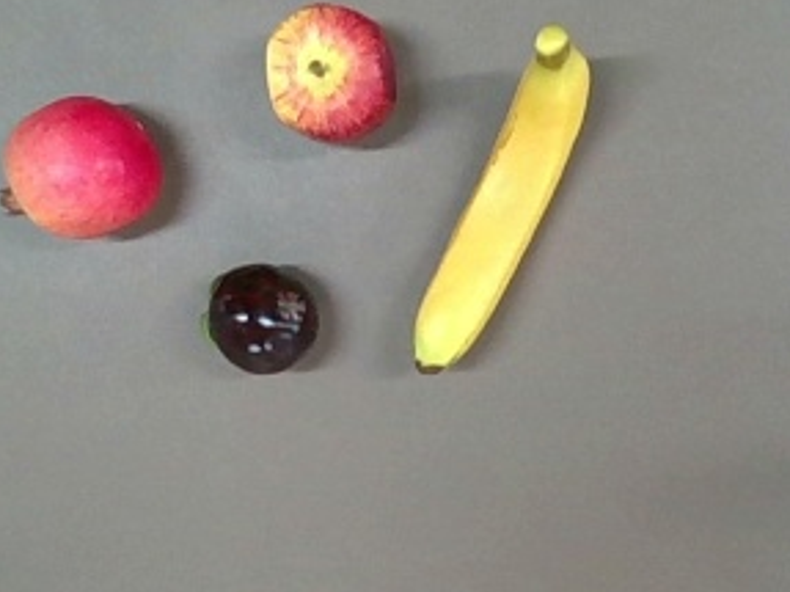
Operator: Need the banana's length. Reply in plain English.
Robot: The object referred to as the banana is roughly 18.3 cm long.
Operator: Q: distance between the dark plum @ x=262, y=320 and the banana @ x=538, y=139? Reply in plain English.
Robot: The vector from the dark plum @ x=262, y=320 to the banana @ x=538, y=139 has a length of 17.5 cm.
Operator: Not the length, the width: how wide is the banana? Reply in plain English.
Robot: For the banana, the width is 3.7 cm.
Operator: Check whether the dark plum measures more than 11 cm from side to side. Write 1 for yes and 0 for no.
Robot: 0
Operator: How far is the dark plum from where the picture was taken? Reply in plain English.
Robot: The z-distance from the camera to the dark plum is 57.4 cm.
